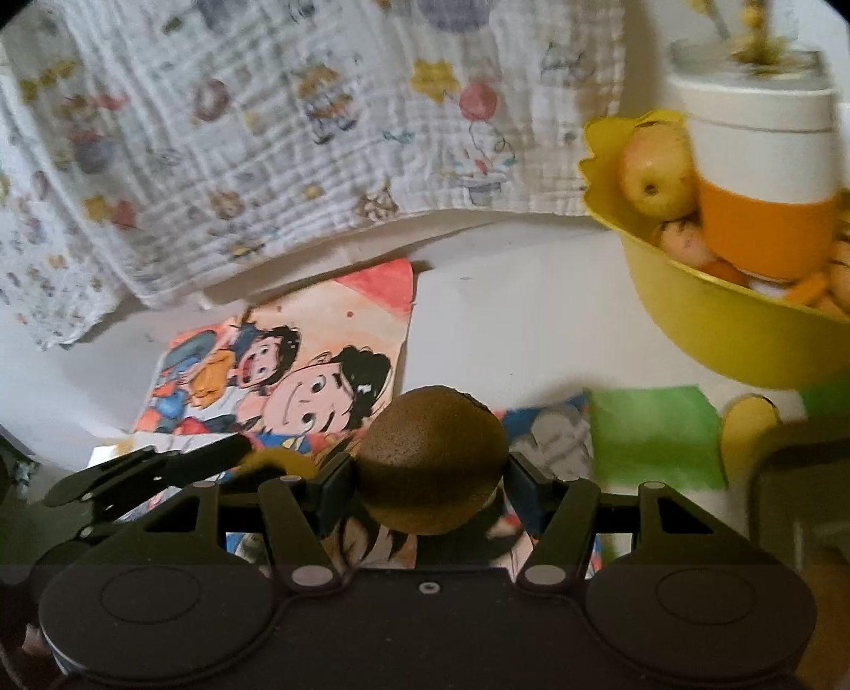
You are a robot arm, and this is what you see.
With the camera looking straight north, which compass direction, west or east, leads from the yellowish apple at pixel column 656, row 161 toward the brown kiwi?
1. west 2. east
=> 1
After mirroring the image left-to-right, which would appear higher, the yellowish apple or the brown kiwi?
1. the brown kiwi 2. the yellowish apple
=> 2
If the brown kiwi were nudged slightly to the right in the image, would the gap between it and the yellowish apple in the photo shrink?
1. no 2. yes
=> 2
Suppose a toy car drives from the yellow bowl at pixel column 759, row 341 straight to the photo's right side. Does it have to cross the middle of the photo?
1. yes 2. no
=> 2
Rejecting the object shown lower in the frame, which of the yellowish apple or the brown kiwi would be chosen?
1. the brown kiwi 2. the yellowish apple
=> 2
